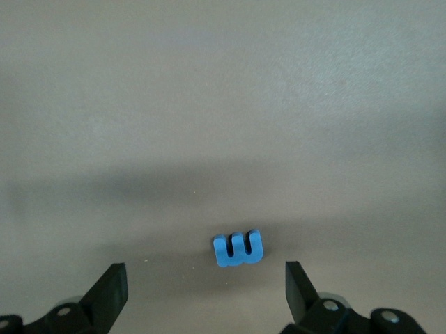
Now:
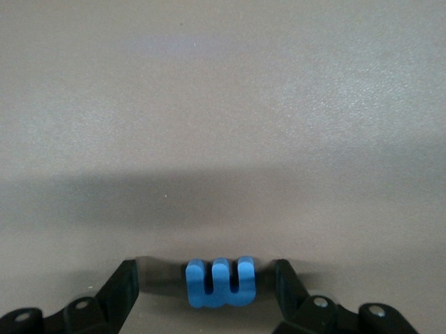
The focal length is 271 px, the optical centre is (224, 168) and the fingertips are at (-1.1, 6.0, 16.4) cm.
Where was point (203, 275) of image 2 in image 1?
[226, 244]
